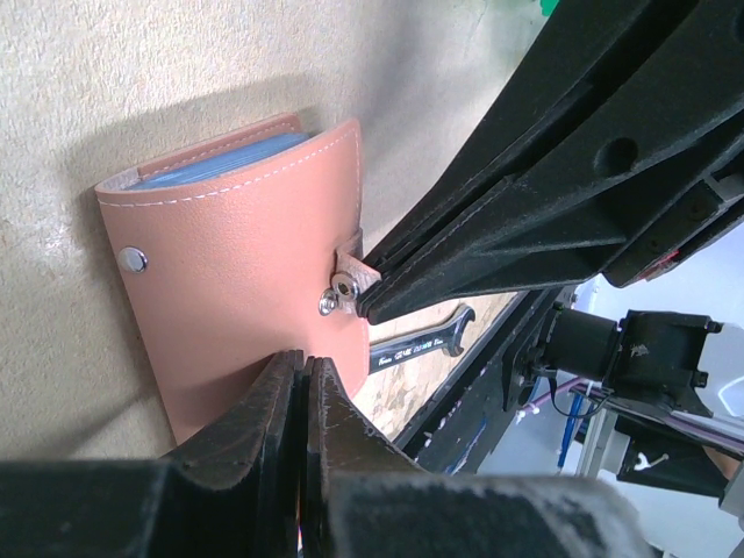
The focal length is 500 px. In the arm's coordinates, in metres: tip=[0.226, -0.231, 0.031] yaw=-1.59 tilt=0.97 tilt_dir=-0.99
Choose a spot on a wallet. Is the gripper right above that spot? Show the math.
Wallet: pixel (231, 215)
Where the gripper would land: (238, 335)
Gap right in the image ≈ -0.023 m
Gap up in the image ≈ 0.049 m
Image right, in the arm's axes = (cos(yaw), sin(yaw)) = (cos(-1.59), sin(-1.59)) = (-0.019, -1.000)
Image up, in the arm's axes = (-sin(yaw), cos(yaw)) = (1.000, -0.019)
Move = gap right · image right + gap up · image up = -0.023 · (-0.019, -1.000) + 0.049 · (1.000, -0.019) = (0.049, 0.022) m
New position = tip + move = (0.226, -0.231) + (0.049, 0.022) = (0.275, -0.209) m
Length of the move = √(0.049² + 0.022²) = 0.054 m
Lined up (within 0.02 m)? 0.054 ≥ 0.02, so no
